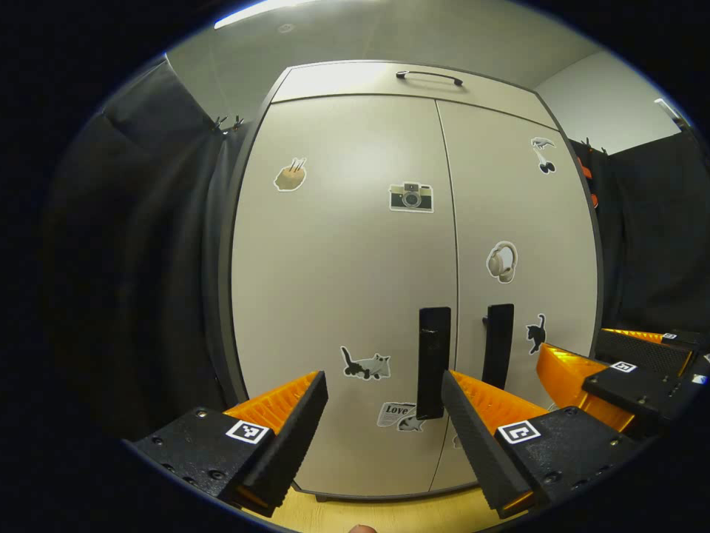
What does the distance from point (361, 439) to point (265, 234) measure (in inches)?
12.39

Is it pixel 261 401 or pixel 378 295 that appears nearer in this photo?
pixel 261 401

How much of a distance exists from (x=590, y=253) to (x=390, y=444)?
428 millimetres

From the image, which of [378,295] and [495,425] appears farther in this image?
[378,295]

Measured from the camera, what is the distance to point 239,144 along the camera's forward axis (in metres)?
0.714

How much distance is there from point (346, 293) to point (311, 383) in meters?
0.126

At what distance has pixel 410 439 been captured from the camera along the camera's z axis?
228 mm

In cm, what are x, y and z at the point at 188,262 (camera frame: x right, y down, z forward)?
(-53.8, -1.7, 62.2)

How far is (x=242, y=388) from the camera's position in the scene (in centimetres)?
24.1

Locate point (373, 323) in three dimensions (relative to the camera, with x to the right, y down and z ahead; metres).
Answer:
(0.018, 0.067, 0.240)

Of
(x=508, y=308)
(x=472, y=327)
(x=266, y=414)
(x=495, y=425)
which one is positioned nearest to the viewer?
(x=495, y=425)

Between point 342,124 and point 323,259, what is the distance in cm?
20.0

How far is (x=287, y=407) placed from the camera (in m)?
0.096

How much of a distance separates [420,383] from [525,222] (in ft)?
0.799

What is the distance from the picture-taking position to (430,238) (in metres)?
0.239

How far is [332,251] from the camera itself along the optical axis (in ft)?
0.809

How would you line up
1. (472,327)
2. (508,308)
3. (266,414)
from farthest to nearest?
(472,327) → (508,308) → (266,414)

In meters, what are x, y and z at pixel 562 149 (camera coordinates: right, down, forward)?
(0.328, -0.226, 0.226)

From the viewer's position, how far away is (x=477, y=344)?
0.227 m

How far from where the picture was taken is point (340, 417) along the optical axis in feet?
0.777

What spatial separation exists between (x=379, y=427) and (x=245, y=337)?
0.679 ft

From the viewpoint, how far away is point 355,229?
0.246 meters

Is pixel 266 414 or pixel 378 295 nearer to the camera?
pixel 266 414
